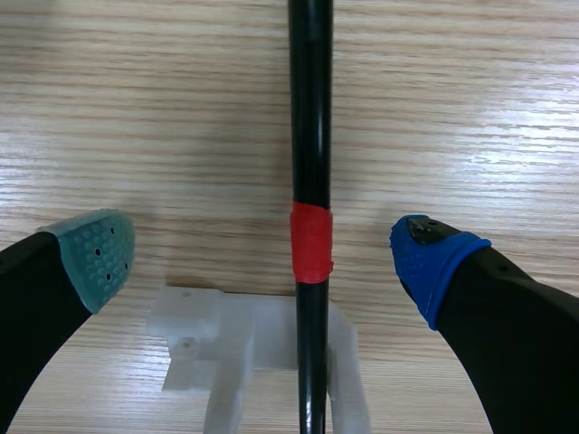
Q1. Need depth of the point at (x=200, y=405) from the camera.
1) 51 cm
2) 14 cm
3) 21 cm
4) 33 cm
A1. 3) 21 cm

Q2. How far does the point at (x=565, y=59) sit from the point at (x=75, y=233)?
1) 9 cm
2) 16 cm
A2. 2) 16 cm

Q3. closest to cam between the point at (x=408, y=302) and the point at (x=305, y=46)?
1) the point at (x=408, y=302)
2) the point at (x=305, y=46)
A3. 2) the point at (x=305, y=46)

